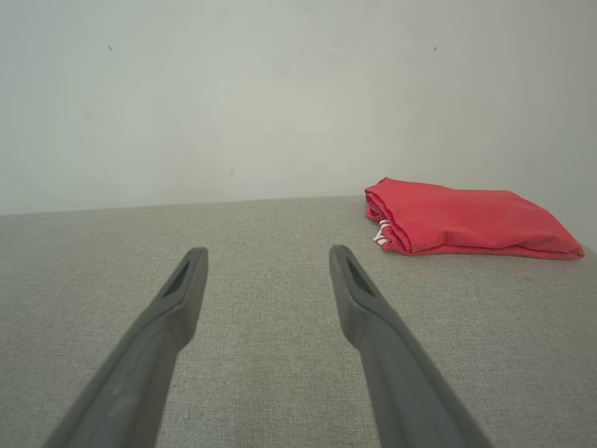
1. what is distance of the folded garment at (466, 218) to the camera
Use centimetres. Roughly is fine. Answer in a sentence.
From the viewpoint of this photo, the folded garment at (466, 218) is 35 cm away.
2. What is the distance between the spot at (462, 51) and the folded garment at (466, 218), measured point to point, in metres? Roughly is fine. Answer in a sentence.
In the real scene, the spot at (462, 51) and the folded garment at (466, 218) are separated by 0.36 m, point to point.
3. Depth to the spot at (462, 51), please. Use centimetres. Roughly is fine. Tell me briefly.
The depth of the spot at (462, 51) is 55 cm.
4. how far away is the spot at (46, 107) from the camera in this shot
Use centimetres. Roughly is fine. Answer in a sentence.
From the lens, the spot at (46, 107) is about 58 cm away.
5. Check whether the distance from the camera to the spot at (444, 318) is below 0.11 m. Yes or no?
No.
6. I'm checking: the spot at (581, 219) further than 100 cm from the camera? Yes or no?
No.
